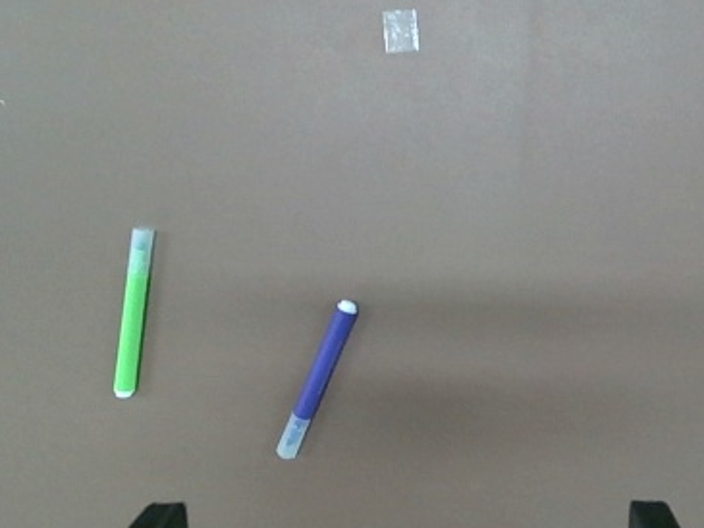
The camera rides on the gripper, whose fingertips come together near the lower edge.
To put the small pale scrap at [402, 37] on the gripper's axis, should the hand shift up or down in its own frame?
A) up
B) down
A) up
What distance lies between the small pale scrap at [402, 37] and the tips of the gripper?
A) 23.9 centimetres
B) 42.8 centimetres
B) 42.8 centimetres
